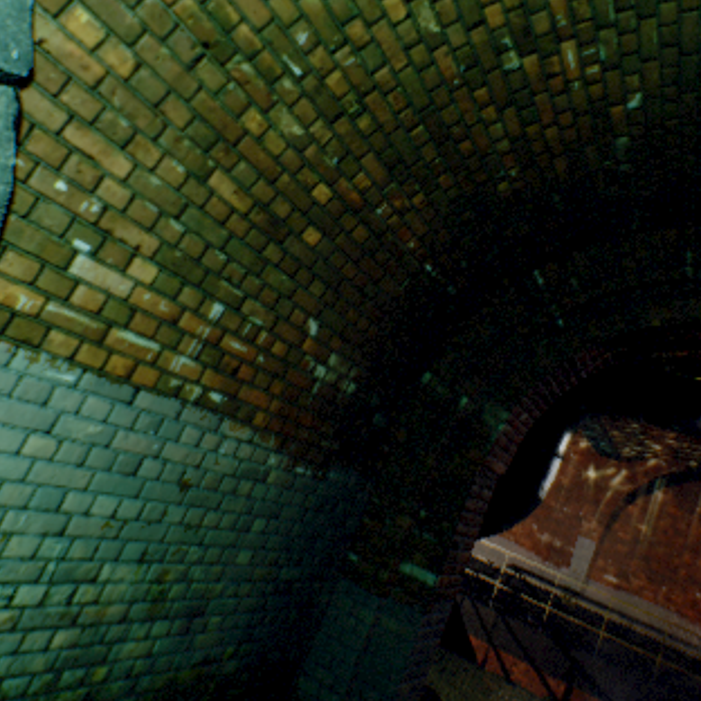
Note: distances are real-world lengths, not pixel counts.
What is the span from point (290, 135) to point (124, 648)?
8.22ft

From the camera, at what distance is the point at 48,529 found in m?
3.04

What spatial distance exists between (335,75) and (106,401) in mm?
1624

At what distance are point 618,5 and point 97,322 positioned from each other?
8.41 feet

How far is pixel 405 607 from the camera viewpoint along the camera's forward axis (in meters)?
5.26

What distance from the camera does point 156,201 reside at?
111 inches

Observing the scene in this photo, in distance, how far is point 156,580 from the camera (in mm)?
3719

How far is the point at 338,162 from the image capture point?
337 centimetres

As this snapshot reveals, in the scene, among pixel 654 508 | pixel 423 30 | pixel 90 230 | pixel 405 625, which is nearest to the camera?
pixel 90 230

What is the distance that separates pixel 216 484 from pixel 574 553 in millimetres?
16738

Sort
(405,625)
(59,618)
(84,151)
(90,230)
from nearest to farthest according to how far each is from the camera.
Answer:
(84,151) < (90,230) < (59,618) < (405,625)

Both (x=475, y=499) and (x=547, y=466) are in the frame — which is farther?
(x=547, y=466)

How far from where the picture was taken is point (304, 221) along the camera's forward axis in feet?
11.5

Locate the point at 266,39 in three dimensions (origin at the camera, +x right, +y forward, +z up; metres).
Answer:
(-0.31, 2.66, 1.18)

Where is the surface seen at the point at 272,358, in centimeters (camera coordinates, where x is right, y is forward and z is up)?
(-38, 386, -2)

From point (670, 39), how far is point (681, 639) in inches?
696

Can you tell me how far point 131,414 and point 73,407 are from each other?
31cm

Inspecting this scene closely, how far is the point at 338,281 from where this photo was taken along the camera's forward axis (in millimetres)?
3994

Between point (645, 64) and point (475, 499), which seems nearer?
point (645, 64)

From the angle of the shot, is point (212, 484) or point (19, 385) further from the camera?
point (212, 484)

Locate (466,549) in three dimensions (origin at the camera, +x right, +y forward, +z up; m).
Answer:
(0.92, 5.65, -1.50)

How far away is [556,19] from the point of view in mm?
3018

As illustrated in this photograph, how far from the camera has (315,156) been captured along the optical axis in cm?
325
